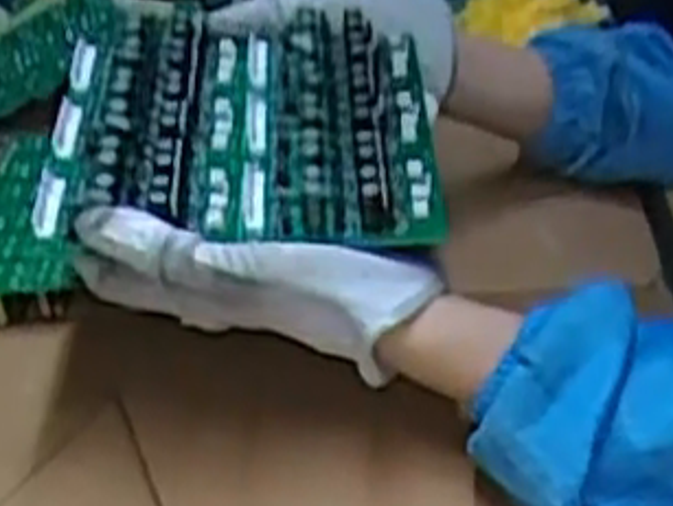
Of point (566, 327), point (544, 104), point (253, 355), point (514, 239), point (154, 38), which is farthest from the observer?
point (544, 104)

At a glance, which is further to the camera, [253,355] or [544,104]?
[544,104]

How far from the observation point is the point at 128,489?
638 millimetres

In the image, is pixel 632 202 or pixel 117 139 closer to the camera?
pixel 117 139

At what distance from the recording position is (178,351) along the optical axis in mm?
673

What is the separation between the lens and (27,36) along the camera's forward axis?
1.023 meters

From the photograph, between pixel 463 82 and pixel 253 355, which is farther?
pixel 463 82

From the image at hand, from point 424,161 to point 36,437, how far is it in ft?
0.746

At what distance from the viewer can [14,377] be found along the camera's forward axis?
75.0 cm

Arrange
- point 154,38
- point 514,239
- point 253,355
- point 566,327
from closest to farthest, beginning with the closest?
point 566,327, point 253,355, point 154,38, point 514,239

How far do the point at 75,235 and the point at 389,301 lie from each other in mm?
134

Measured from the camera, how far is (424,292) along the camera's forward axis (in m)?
0.618

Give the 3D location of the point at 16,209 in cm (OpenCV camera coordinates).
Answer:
(-18.2, -2.4, 84.8)

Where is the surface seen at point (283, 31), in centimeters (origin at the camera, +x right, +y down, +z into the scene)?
(-2.8, -11.8, 80.2)

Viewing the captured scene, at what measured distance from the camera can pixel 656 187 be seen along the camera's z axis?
0.896 meters

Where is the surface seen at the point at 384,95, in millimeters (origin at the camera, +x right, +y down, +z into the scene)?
(24, -78, 737)

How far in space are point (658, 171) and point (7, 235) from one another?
38.4cm

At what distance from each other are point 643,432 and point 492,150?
36.2 cm

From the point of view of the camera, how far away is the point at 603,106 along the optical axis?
858 mm

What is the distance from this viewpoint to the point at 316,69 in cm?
74.7

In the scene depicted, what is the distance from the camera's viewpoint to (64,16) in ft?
3.379

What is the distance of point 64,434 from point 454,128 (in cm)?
30.0
